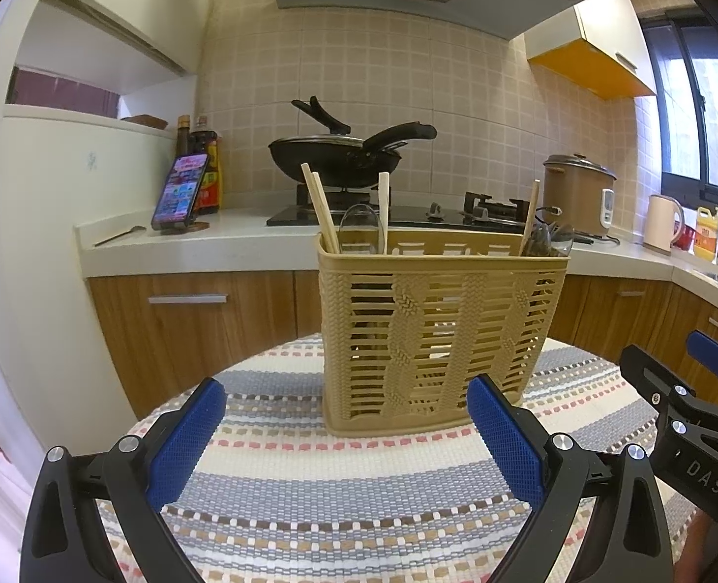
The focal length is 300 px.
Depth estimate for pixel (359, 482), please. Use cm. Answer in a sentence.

I'd estimate 17.9 cm.

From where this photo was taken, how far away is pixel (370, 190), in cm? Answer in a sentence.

I'd estimate 72.7 cm.

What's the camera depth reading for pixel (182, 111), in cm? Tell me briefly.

75.3 cm or so.

